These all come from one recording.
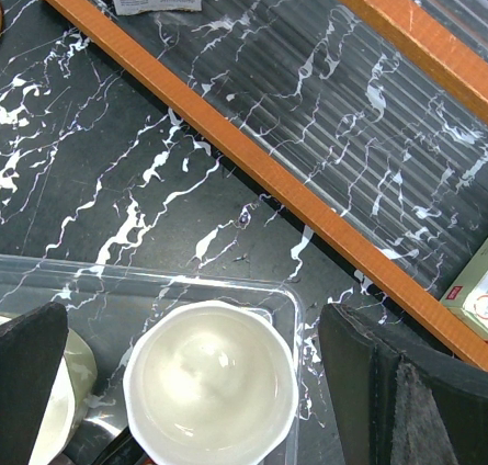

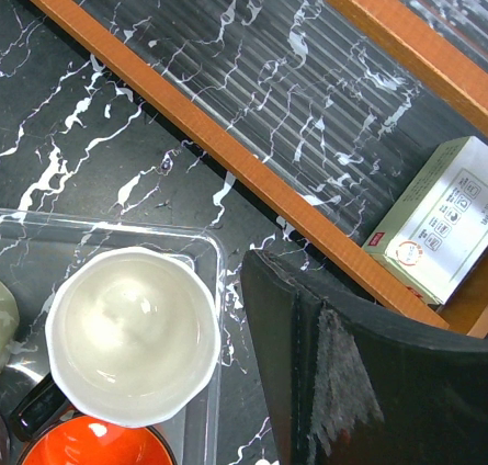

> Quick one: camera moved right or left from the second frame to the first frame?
left
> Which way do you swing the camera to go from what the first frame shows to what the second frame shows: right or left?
right
